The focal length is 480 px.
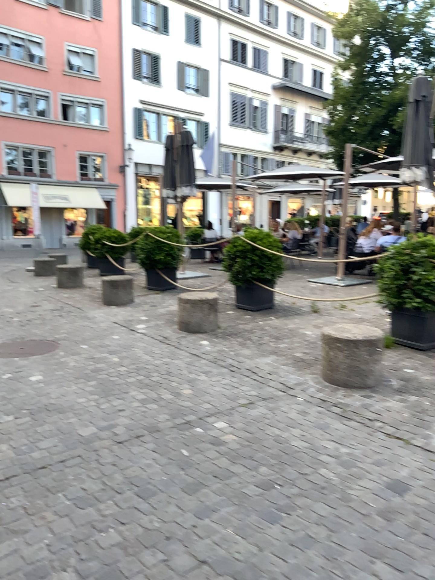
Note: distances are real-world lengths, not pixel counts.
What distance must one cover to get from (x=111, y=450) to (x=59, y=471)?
0.32 metres

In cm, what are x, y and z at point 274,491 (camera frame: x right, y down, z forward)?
(28, 101, 235)

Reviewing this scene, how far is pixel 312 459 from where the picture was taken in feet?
8.79

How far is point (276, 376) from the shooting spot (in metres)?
4.17

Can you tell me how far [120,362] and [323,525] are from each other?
108 inches

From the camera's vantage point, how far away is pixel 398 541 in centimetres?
199

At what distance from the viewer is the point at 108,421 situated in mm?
3139

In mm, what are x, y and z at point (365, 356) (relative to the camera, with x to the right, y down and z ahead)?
(1173, 571, 3838)

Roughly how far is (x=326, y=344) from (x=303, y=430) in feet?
3.28

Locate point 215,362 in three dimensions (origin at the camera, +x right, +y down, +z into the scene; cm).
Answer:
(-1, 74, 456)

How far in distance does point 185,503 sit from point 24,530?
70cm

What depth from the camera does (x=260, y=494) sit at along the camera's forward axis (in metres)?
2.33

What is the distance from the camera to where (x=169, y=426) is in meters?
3.10

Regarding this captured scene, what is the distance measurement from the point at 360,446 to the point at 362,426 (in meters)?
0.32

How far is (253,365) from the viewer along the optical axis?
14.8 ft

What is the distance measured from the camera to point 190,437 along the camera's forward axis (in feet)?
9.64

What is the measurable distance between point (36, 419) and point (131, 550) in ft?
4.94

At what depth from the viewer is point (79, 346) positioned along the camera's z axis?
16.4 ft
